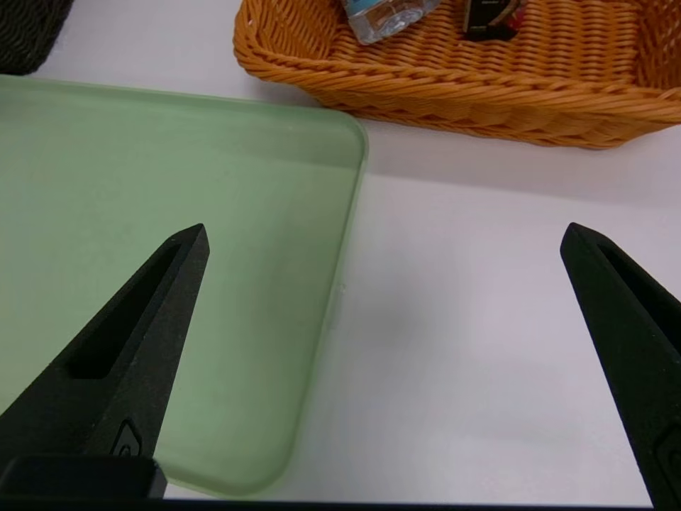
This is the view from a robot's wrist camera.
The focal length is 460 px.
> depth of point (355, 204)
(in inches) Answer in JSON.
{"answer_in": 12.7}
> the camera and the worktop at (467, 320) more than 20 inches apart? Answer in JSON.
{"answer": false}
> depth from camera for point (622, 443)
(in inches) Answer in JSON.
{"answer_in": 10.0}
